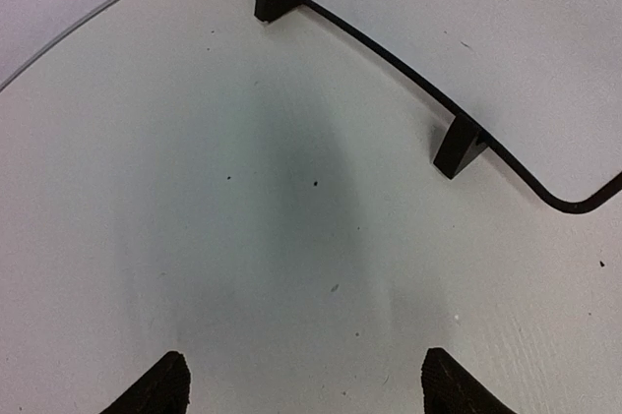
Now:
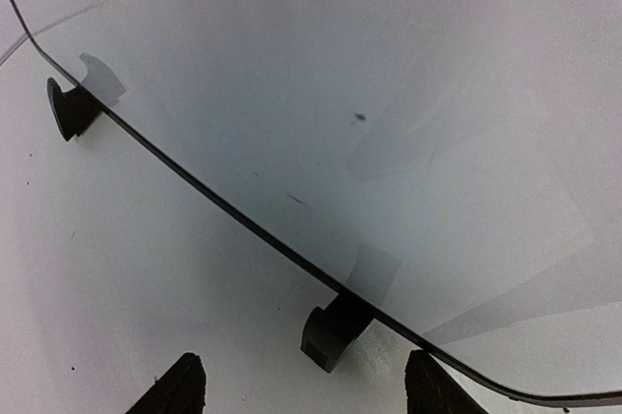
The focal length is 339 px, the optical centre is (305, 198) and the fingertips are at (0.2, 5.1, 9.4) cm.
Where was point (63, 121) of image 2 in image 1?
[259, 9]
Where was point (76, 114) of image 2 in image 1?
[271, 6]
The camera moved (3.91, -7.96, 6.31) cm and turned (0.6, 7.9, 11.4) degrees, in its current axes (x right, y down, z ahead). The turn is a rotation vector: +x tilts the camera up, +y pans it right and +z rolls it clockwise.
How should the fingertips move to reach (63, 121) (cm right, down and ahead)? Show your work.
Match in image 1: (259, 9)
Lens distortion: too large to triangulate
Depth by eye: about 13.7 cm
Right of the camera: about -12.1 cm
Down from the camera: about -3.9 cm
From the fingertips = (right, down, depth) - fingertips = (-12.1, -3.9, 13.7) - (0.2, 5.1, 9.4) = (-12.3, -9.0, 4.3) cm
If I closed now, would that point be between the fingertips? no
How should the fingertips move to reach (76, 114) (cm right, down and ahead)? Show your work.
Match in image 1: (271, 6)
Lens distortion: too large to triangulate
Depth by eye: about 14.1 cm
Right of the camera: about -11.6 cm
Down from the camera: about -4.2 cm
From the fingertips = (right, down, depth) - fingertips = (-11.6, -4.2, 14.1) - (0.2, 5.1, 9.4) = (-11.8, -9.3, 4.7) cm
If I closed now, would that point be between the fingertips? no
